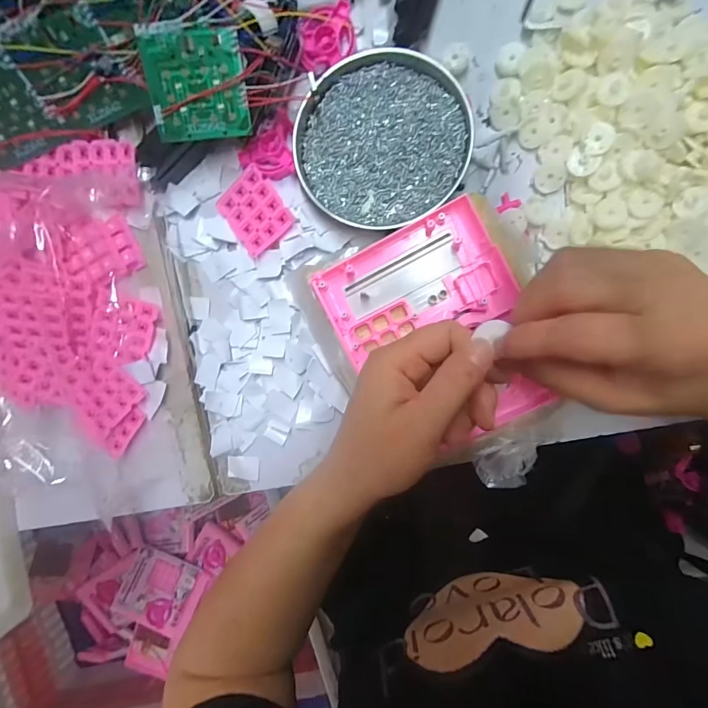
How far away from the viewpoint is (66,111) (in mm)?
313

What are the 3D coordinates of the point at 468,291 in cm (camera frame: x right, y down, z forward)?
(8.8, -4.8, 29.5)

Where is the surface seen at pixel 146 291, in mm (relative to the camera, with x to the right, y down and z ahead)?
(-187, -57, 347)

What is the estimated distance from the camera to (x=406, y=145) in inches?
12.24

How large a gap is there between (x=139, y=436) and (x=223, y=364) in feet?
0.328

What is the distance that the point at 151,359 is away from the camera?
0.336 m

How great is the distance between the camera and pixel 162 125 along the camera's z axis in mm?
299

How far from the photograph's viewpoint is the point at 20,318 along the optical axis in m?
0.321

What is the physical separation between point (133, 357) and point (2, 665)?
102.8 centimetres

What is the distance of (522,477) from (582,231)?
0.638ft

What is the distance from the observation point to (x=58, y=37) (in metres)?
0.284

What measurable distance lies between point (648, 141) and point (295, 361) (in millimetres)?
317

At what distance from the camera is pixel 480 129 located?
31.6cm

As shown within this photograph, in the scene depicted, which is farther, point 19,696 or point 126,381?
point 19,696

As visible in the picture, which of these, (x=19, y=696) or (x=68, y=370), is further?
(x=19, y=696)

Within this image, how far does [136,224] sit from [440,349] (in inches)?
11.45

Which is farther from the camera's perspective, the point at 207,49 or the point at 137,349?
the point at 137,349

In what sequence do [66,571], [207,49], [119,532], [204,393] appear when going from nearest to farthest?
1. [207,49]
2. [204,393]
3. [119,532]
4. [66,571]

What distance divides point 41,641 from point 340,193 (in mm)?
1279

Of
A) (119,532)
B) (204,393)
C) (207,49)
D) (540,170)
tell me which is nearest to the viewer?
(207,49)

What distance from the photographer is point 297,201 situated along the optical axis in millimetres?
328

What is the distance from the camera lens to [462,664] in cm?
20.0

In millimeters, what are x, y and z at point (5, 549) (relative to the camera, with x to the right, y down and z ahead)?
(-329, 185, 364)
